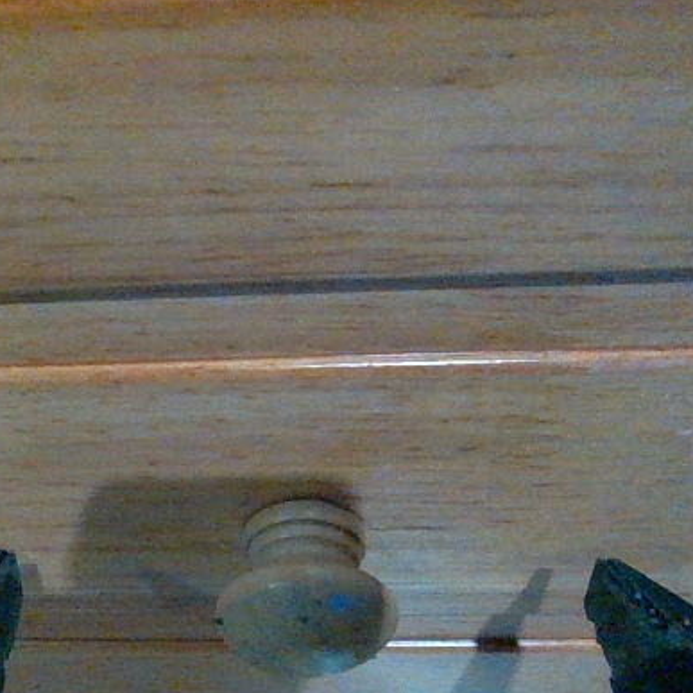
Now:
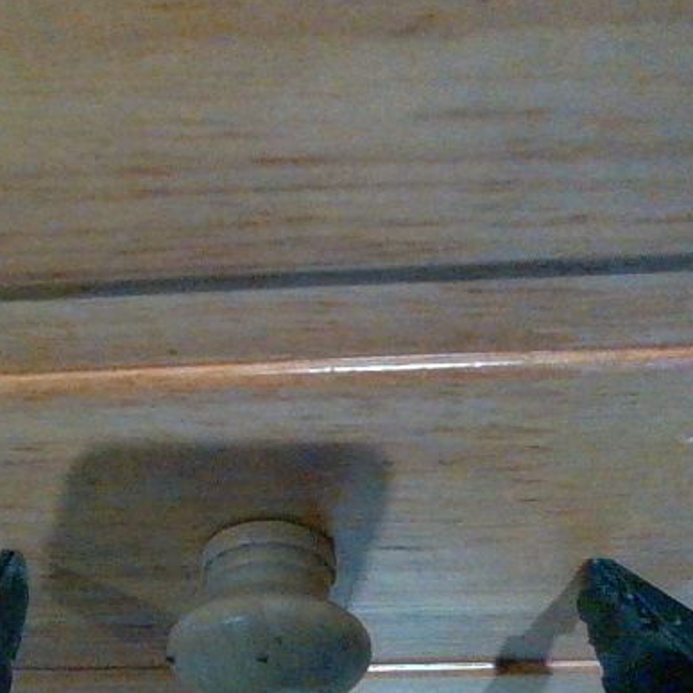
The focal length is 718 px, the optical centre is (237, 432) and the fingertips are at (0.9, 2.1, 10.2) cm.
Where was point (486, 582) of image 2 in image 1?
[499, 562]
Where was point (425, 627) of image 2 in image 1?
[441, 604]
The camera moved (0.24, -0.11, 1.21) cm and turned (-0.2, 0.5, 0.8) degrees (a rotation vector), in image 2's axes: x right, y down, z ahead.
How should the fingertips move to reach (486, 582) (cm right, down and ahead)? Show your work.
Match in image 1: (499, 562)
Lens distortion: too large to triangulate
Depth ≈ 10.4 cm
Right of the camera = (x − centre x) × depth ÷ focal length = (486 − 237) × 10.4 ÷ 718 = 3.6 cm
Down from the camera = (y − centre y) × depth ÷ focal length = (582 − 432) × 10.4 ÷ 718 = 2.2 cm
From the fingertips = (right, down, depth) − fingertips = (3.6, 2.2, 10.4) − (0.9, 2.1, 10.2) = (2.7, 0.1, 0.2) cm
Between the fingers? maybe
